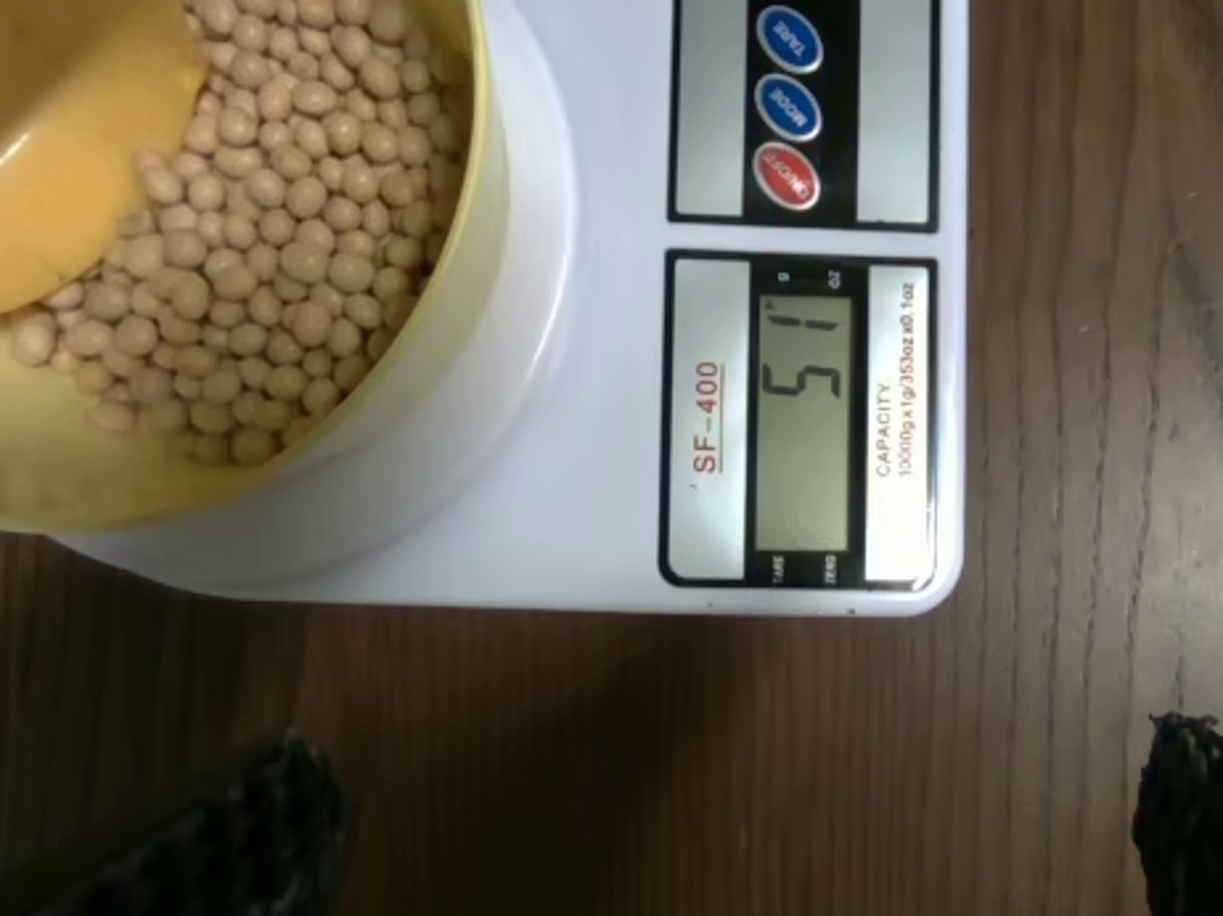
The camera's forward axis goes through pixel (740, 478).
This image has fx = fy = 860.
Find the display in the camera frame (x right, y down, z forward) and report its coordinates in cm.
1.2, -3.2, 17.6
